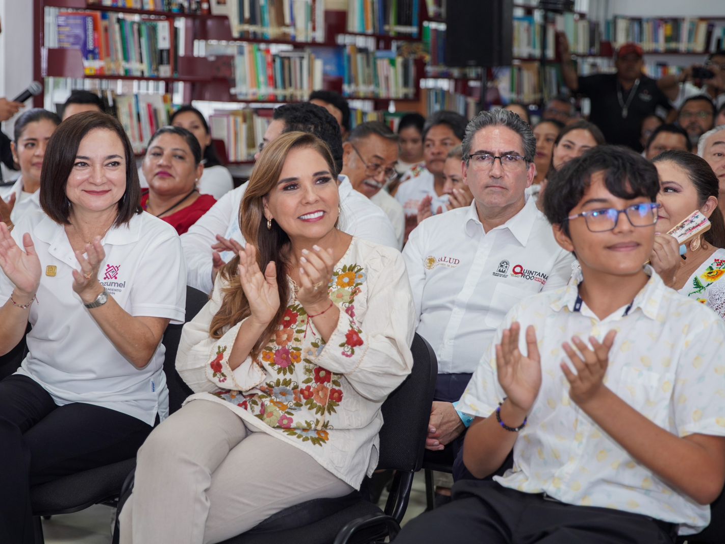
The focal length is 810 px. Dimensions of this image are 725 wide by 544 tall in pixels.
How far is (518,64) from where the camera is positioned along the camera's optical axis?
336 inches

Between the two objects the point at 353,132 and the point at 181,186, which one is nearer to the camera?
the point at 181,186

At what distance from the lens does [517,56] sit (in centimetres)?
841

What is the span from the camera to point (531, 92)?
8.59 m

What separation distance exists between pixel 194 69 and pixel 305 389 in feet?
13.7

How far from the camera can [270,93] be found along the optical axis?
6.04 m

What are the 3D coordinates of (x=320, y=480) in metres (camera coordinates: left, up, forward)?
(0.10, -0.48, 1.87)

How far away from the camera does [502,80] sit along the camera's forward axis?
8.22 m

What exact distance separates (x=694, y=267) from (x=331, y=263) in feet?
3.39

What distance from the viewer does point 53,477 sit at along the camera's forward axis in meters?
2.05

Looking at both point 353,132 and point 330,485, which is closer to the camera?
point 330,485

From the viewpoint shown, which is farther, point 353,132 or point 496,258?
point 353,132

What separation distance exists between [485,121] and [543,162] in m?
2.14

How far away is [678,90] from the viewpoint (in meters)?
7.48

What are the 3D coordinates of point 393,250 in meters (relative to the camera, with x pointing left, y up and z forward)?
(-0.08, 0.06, 2.08)

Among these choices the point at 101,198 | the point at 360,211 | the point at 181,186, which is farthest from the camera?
the point at 181,186

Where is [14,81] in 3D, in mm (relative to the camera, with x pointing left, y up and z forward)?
(2164, 1184, 5009)

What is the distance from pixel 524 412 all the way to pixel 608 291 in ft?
1.01

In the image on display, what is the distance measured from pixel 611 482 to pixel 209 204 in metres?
2.59

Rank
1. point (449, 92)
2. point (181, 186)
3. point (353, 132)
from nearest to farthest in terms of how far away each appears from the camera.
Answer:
1. point (181, 186)
2. point (353, 132)
3. point (449, 92)

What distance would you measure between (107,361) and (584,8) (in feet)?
30.1

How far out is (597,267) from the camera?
1.62 meters

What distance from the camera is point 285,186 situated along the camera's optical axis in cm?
214
